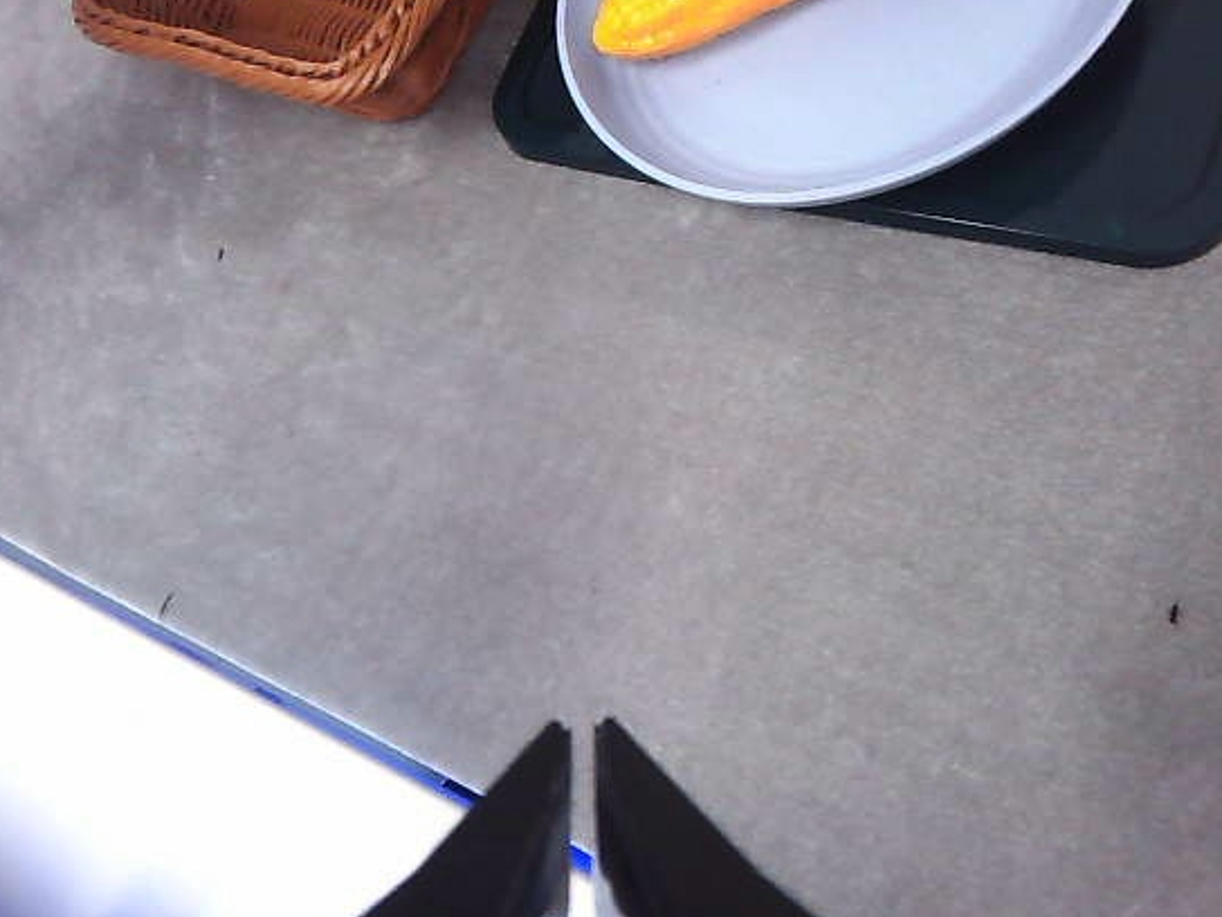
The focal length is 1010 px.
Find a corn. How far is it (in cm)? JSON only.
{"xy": [657, 14], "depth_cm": 35.8}
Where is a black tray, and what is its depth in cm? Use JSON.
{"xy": [1135, 171], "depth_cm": 30.7}
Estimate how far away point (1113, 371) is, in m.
0.295
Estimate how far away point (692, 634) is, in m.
0.317
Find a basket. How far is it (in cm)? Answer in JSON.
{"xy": [367, 43], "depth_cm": 36.7}
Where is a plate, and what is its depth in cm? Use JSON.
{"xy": [861, 88], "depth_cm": 35.0}
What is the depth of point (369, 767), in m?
0.342
